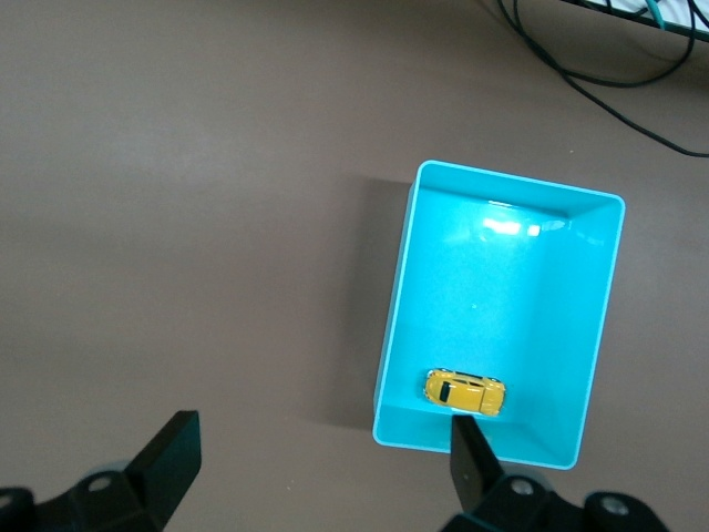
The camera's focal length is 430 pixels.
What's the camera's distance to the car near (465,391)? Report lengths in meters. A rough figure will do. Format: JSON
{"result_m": 0.55}
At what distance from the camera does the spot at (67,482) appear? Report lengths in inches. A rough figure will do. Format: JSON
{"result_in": 22}
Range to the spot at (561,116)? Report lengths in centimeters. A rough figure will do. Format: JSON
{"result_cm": 57}
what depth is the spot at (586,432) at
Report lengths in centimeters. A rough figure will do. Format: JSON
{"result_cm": 59}
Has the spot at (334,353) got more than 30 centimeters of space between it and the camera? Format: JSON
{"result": true}
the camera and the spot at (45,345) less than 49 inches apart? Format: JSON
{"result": true}
